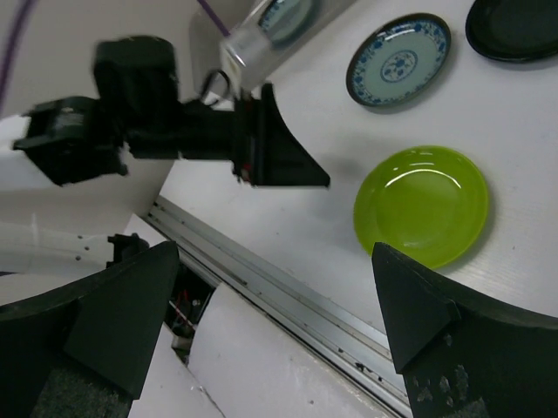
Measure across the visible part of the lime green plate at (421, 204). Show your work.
Real size ≈ 14.8 cm
Edges: (360, 189), (485, 219)
Apparent size = √((485 − 360)² + (219 − 189)²) = 129 px
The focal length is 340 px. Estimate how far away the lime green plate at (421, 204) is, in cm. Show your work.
Depth = focal length × real size / apparent size = 340 × 14.8 / 129 = 39.0 cm
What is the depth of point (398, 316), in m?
0.115
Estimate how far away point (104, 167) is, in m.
0.330
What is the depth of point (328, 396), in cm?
38.5
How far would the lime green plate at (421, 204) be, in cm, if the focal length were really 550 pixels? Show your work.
Depth = focal length × real size / apparent size = 550 × 14.8 / 129 = 63.1 cm
